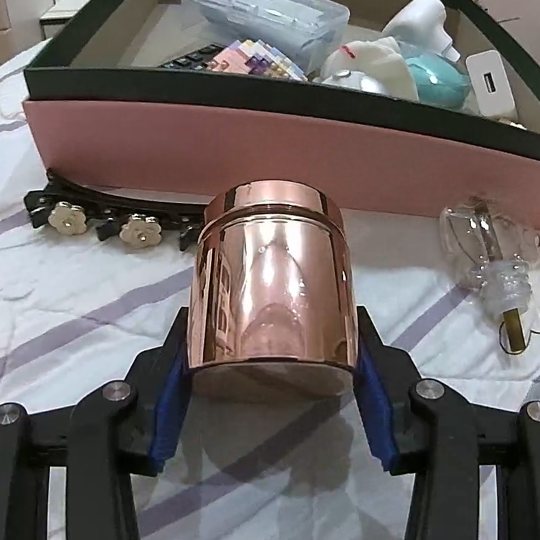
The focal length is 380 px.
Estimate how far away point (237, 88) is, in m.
0.125
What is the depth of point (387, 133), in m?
0.136
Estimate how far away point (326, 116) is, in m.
0.132
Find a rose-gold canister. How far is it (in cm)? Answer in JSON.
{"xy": [272, 315], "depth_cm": 8.3}
